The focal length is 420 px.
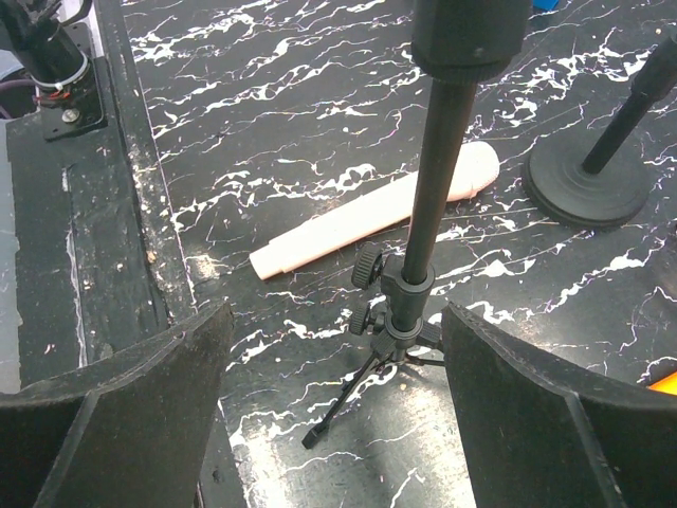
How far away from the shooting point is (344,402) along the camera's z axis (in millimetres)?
319

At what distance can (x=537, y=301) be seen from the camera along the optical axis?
0.343m

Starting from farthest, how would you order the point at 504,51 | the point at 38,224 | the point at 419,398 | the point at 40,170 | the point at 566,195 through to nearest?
the point at 40,170 > the point at 38,224 > the point at 566,195 > the point at 419,398 > the point at 504,51

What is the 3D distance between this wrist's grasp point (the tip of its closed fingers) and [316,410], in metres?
0.195

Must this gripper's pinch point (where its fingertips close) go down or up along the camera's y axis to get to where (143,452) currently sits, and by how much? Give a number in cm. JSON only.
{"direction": "down", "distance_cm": 1.9}

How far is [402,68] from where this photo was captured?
1.560 ft

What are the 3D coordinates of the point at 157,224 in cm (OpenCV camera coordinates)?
(-18.0, -3.3, 40.9)

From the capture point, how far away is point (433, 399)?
0.315 m

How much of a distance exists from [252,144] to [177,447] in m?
0.383

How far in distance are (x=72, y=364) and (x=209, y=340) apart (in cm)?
29.7

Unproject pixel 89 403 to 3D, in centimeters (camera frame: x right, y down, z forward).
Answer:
(-3.9, 2.3, 6.4)

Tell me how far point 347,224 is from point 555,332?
190 millimetres

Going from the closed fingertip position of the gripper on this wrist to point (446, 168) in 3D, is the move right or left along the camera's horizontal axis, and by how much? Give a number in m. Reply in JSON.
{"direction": "right", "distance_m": 0.030}

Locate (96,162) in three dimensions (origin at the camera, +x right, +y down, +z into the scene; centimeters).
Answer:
(-26.5, -10.5, 44.9)

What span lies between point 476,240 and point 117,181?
1.213 ft

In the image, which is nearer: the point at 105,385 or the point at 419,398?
the point at 105,385

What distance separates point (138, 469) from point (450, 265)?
1.039 feet

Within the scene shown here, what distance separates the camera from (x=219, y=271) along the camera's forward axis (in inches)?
14.83

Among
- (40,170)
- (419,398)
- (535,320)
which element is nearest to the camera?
(419,398)

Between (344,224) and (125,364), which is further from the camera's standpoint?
(344,224)

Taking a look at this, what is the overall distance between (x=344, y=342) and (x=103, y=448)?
0.277 metres

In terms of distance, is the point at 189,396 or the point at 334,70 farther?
the point at 334,70

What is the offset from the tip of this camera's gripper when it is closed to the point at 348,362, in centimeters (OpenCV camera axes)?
(0.9, 6.4, 18.3)

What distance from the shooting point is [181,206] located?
1.348 feet

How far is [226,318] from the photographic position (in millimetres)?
146

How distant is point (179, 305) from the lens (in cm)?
36.9

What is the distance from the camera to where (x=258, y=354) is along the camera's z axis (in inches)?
13.39
